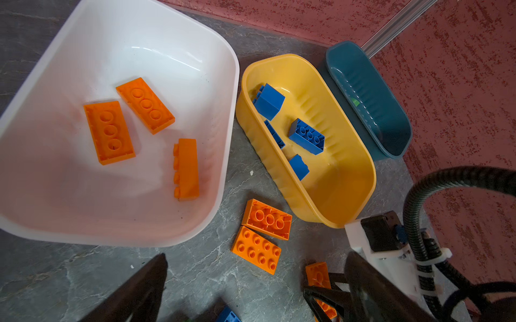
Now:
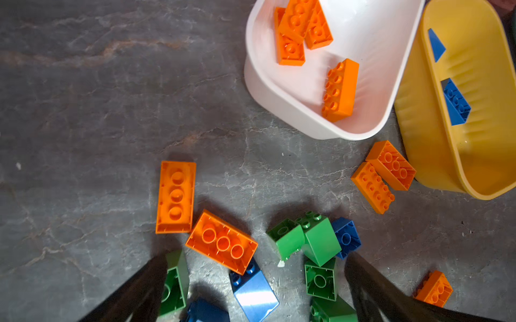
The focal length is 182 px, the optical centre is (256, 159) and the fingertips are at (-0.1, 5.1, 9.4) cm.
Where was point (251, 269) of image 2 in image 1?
out of view
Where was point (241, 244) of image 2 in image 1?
out of view
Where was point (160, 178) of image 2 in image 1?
out of view
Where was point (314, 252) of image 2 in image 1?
out of view
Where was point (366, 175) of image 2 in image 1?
[243, 243]
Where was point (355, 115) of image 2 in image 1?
[204, 192]
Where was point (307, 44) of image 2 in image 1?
[148, 129]
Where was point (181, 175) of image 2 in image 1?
out of view
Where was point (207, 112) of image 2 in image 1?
out of view
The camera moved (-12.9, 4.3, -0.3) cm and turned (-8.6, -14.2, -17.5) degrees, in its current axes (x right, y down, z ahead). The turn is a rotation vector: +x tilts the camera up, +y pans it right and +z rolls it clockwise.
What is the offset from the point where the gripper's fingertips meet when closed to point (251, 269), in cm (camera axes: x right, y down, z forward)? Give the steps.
Match in image 1: out of view, so can't triangulate
Depth by eye ≈ 17.8 cm
Right of the camera ≈ -0.5 cm
Down from the camera ≈ 10.0 cm
Offset = (right, down, depth) - fingertips = (-0.5, 10.0, 17.8) - (-0.1, 5.1, 9.4) = (-0.4, 4.9, 8.4) cm
Between the fingers? no
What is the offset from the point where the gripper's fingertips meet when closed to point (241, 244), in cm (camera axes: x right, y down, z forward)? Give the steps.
Match in image 1: out of view, so can't triangulate
Depth by eye ≈ 18.4 cm
Right of the camera ≈ -1.5 cm
Down from the camera ≈ 8.0 cm
Offset = (right, down, depth) - fingertips = (-1.5, 8.0, 18.4) - (-0.1, 5.1, 9.4) = (-1.4, 2.9, 9.0) cm
Between the fingers? no
